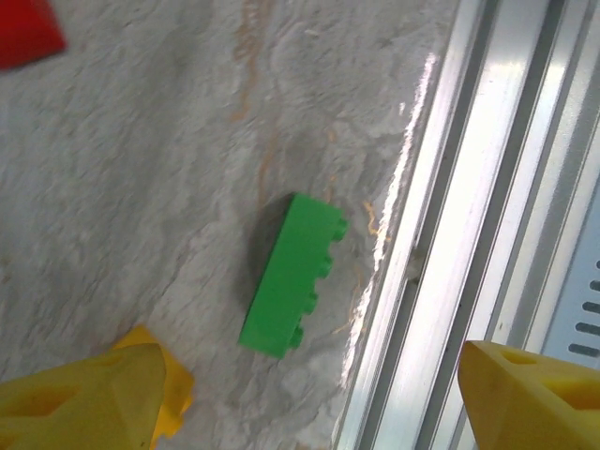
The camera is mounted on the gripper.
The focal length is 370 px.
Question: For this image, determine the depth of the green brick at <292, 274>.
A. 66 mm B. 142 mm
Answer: B.

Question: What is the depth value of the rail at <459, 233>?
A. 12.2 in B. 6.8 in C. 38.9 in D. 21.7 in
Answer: B.

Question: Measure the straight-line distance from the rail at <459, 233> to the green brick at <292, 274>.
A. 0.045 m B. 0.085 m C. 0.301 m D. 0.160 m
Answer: B.

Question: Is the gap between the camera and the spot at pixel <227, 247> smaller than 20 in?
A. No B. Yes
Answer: B.

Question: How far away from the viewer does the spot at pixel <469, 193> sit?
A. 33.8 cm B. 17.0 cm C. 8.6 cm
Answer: B.

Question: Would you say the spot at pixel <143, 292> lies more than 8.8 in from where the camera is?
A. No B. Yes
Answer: A.

